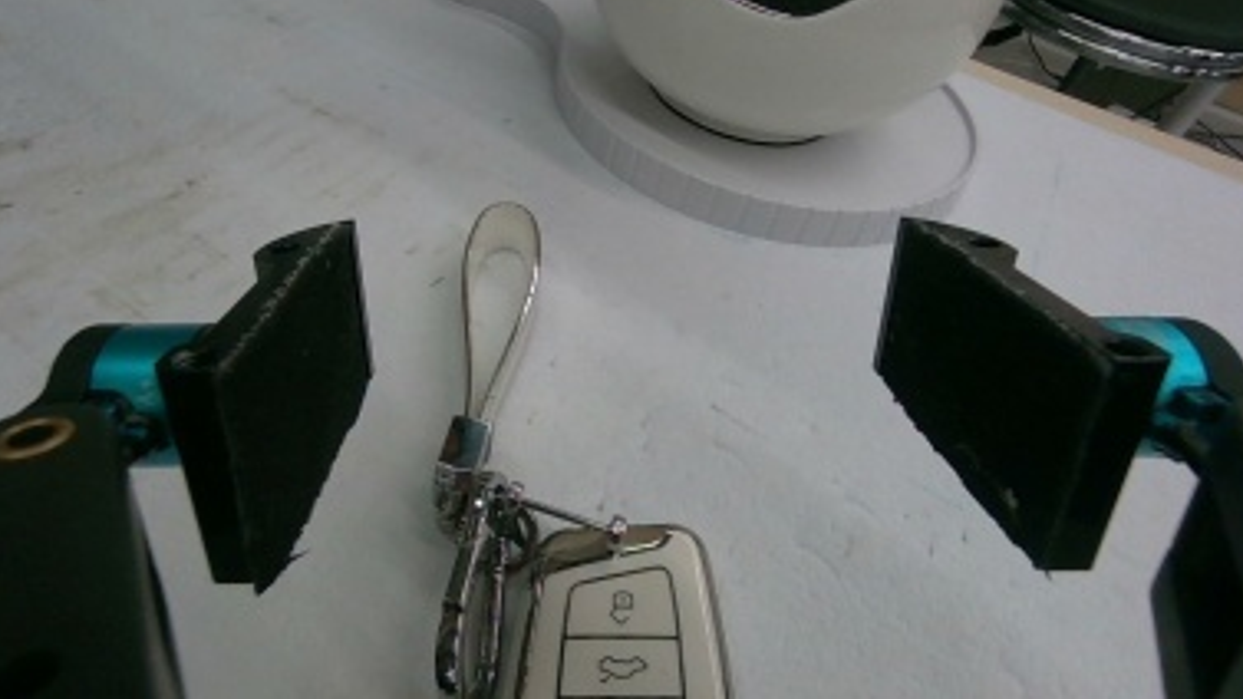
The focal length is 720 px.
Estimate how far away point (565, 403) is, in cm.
17.8
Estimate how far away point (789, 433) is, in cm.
18.0
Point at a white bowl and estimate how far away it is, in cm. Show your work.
Pixel: (773, 77)
Endpoints: (609, 23), (985, 31)
Size in pixels = √((985 - 609)² + (31 - 23)²) = 376 px
Actual size ≈ 11.2 cm
Distance = focal length × actual size / size in pixels = 720 × 11.2 / 376 = 21.4 cm
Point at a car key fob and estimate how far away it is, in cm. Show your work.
Pixel: (621, 641)
Endpoints: (532, 611), (717, 611)
Size in pixels = 717 - 532 = 185 px
Actual size ≈ 3.3 cm
Distance = focal length × actual size / size in pixels = 720 × 3.3 / 185 = 12.8 cm
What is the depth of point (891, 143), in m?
0.26
